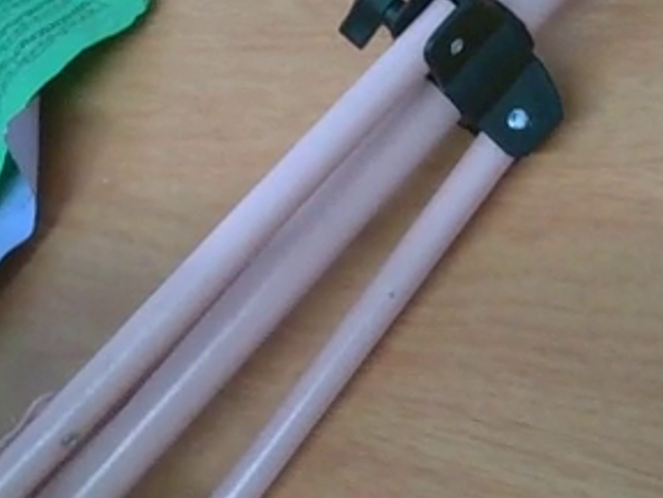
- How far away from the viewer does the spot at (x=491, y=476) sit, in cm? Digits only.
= 25.1
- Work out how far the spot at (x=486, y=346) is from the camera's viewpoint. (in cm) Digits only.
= 26.9
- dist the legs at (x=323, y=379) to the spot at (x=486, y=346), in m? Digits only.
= 0.051
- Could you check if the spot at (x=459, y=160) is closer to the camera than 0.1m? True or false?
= false
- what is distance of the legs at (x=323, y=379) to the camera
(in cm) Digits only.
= 27.8
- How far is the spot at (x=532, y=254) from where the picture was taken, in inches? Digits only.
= 10.8
